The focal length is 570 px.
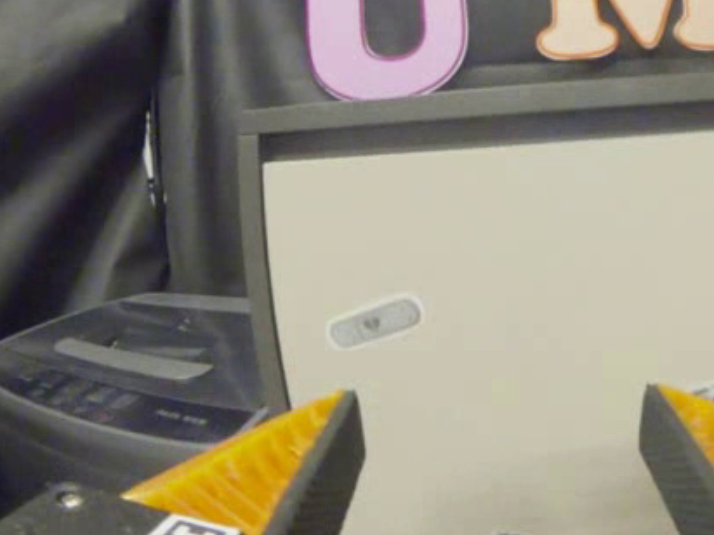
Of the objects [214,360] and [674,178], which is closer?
[674,178]

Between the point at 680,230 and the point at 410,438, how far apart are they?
0.181 metres

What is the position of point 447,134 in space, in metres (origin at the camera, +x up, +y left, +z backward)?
(0.067, -0.039, -0.243)

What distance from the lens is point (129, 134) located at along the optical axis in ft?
2.754

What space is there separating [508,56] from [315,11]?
0.309 metres

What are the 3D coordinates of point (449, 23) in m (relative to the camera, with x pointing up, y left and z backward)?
(0.380, -0.115, -0.702)

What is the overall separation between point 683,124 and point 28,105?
786 millimetres

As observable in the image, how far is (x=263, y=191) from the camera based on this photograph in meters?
0.289

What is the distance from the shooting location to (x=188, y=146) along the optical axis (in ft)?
2.809

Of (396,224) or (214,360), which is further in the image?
(214,360)

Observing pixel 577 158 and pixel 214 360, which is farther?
pixel 214 360

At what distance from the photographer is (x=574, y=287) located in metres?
0.244

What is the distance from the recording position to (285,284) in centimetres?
29.5

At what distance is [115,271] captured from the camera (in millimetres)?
820

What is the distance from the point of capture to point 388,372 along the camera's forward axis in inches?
11.26

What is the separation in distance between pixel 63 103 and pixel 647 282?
0.796 m

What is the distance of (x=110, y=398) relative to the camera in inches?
17.66

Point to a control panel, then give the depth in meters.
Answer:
(119, 386), 0.470 meters
